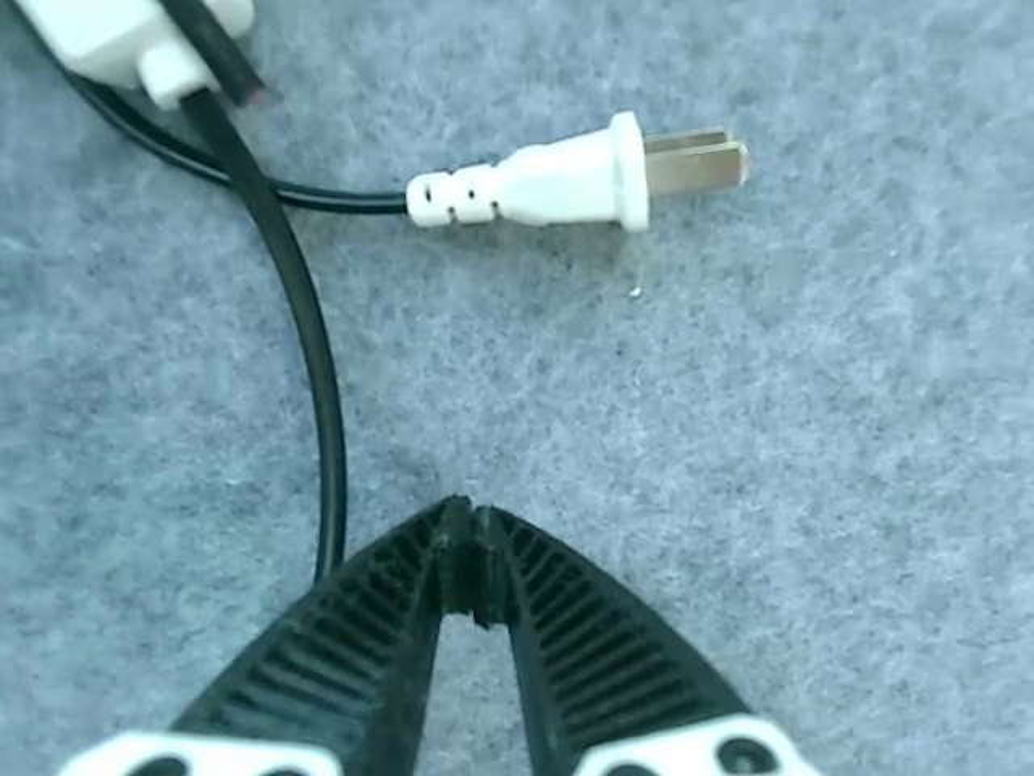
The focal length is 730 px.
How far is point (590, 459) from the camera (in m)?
0.142
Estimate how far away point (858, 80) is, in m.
0.132
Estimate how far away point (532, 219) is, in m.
0.121
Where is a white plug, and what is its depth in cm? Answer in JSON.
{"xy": [598, 177], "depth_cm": 11.5}
